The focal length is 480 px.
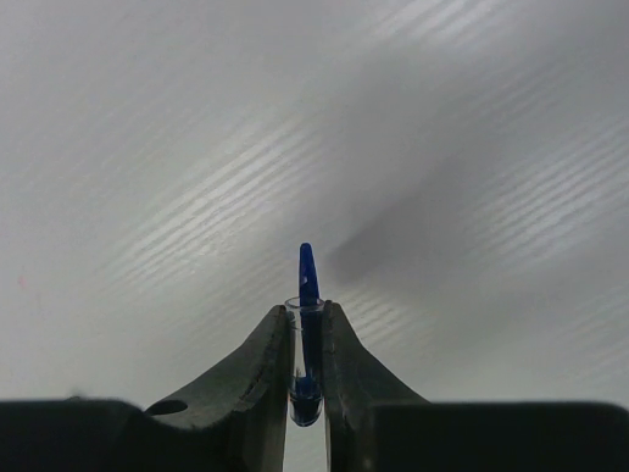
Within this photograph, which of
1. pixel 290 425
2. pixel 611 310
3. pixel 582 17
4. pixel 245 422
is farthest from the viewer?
pixel 290 425

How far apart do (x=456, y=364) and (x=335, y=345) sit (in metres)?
0.083

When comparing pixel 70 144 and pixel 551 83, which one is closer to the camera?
pixel 551 83

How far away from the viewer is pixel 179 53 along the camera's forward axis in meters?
0.156

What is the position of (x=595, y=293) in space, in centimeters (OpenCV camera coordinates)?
(9.1, 1.9, 15.3)

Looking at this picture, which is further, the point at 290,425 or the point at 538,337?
the point at 290,425

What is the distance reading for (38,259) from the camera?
0.191 meters

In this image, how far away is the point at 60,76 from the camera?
0.544 ft

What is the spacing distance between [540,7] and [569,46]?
14 millimetres

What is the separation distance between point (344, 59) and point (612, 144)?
0.083m

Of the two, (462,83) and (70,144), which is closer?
(462,83)

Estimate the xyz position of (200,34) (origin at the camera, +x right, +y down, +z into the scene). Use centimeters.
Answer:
(-3.6, -6.3, 15.3)

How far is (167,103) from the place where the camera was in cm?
16.1

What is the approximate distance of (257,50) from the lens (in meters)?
0.151

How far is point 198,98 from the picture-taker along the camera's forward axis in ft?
0.522

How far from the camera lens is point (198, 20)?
0.497 feet

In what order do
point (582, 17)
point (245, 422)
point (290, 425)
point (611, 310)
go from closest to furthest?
point (245, 422), point (582, 17), point (611, 310), point (290, 425)

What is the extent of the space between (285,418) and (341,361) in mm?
33

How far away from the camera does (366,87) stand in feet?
0.486

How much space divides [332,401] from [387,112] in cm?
10.0

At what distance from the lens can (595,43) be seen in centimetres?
13.3

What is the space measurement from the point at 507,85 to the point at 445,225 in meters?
0.045

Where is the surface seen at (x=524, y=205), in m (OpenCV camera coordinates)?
(0.066, -0.009, 0.149)
